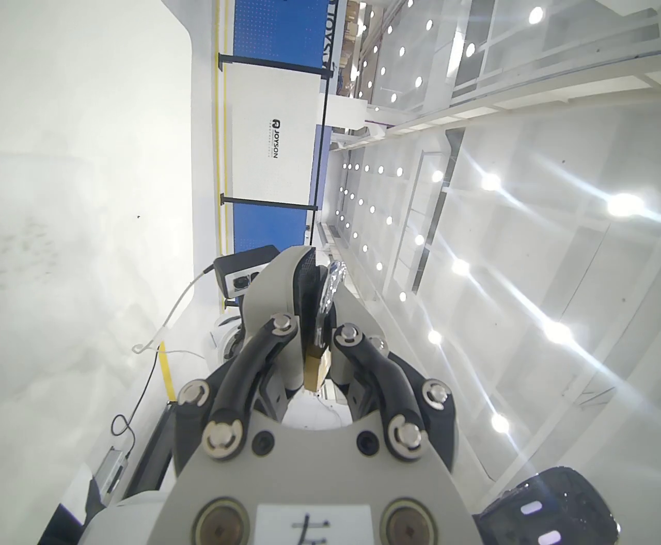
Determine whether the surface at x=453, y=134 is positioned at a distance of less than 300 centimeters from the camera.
No.
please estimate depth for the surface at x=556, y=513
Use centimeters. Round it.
36 centimeters.
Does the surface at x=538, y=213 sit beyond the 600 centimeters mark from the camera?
No.
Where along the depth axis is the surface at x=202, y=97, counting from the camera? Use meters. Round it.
2.27 meters.
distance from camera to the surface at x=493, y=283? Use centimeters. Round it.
376 centimeters.
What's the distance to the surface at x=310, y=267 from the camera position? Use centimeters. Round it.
12 centimeters.
